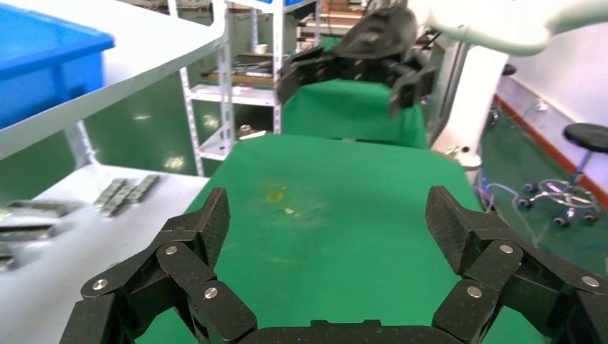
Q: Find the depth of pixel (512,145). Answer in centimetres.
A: About 275 cm
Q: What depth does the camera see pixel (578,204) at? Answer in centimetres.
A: About 204 cm
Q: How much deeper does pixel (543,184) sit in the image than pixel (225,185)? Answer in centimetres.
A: About 153 cm
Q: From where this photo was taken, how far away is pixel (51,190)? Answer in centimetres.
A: About 79 cm
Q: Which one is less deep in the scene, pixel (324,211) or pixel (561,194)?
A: Pixel (324,211)
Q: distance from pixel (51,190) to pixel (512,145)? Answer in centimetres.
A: About 318 cm
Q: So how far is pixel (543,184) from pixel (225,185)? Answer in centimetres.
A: About 242 cm
